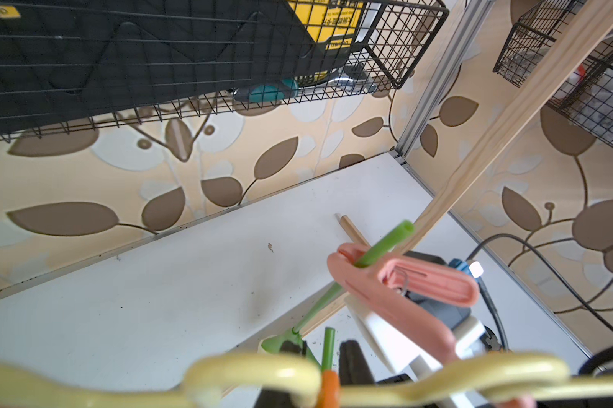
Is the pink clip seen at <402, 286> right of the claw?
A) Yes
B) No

A

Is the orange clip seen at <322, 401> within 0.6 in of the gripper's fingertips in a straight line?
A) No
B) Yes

A

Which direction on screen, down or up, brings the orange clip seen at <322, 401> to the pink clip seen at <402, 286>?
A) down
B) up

B

